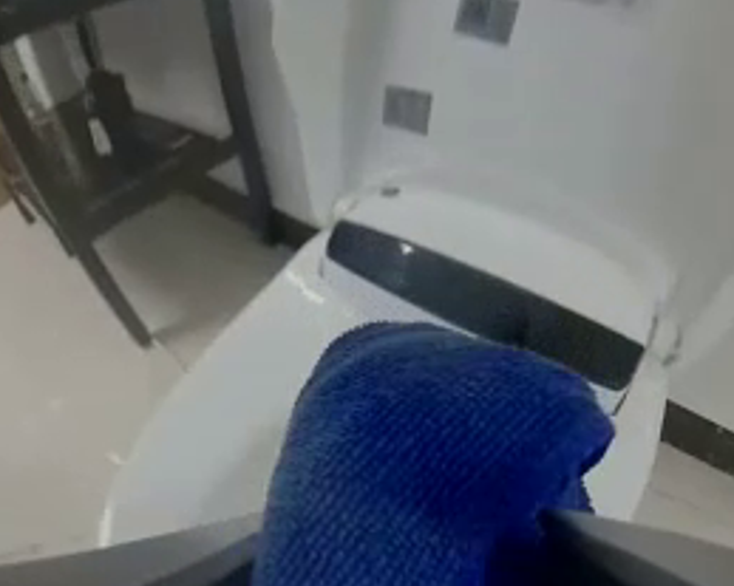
i need the depth for the spot at (x=585, y=29)
Answer:
0.294 m
If you measured from the camera, would the spot at (x=709, y=151) or the spot at (x=315, y=151) be closer?
Answer:
the spot at (x=709, y=151)
Is the spot at (x=500, y=171) nearer the camera than the spot at (x=579, y=1) is?
Answer:
no
I want to know how far the spot at (x=585, y=29) is from the spot at (x=673, y=179).
Answer:
0.154 m
What distance separates the spot at (x=503, y=298) from the camera?
Answer:
0.391 m
How far back from the lens is the spot at (x=673, y=179)?
Answer:
0.316 m
dist the spot at (x=500, y=171) to the spot at (x=709, y=151)?
Answer:
0.200 m
